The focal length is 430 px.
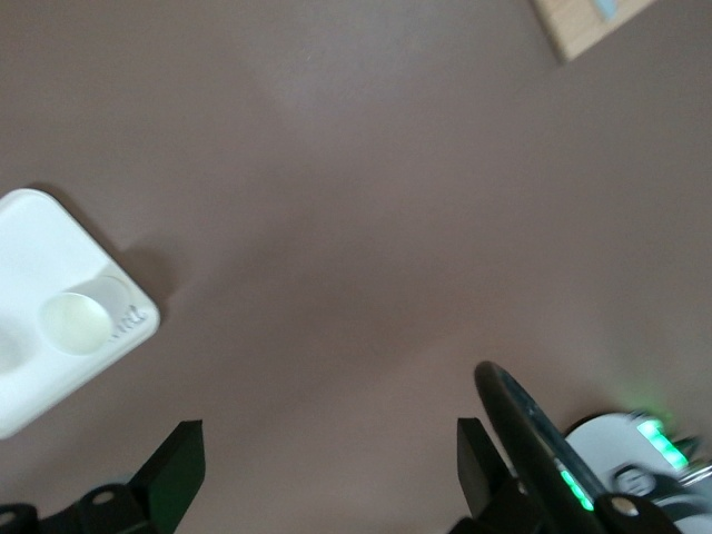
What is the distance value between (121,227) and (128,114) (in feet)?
0.43

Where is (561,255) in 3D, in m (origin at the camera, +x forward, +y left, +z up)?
(0.575, -0.272, 0.018)

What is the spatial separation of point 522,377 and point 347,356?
0.26 meters

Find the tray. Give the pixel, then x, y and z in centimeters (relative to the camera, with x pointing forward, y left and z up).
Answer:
[33, 379], at (55.6, 42.4, -14.5)

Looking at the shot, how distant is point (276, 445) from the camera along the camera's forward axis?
2.069 feet

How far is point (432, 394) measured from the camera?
2.058ft

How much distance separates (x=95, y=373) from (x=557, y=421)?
668 millimetres

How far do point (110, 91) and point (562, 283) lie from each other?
60.2 cm

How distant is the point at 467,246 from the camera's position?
1.832 feet

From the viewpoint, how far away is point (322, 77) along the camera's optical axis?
18.81 inches

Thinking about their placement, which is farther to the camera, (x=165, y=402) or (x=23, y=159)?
(x=165, y=402)

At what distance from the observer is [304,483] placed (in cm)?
65.8

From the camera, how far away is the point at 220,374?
584 millimetres

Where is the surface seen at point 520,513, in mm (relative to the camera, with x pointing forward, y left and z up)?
(96, -36, -55)

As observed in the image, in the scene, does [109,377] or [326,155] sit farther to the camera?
[109,377]

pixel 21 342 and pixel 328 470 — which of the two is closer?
pixel 21 342

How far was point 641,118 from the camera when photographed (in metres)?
0.53

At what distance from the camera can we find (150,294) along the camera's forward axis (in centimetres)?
53.9

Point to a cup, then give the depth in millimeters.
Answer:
(78, 320), 505 millimeters
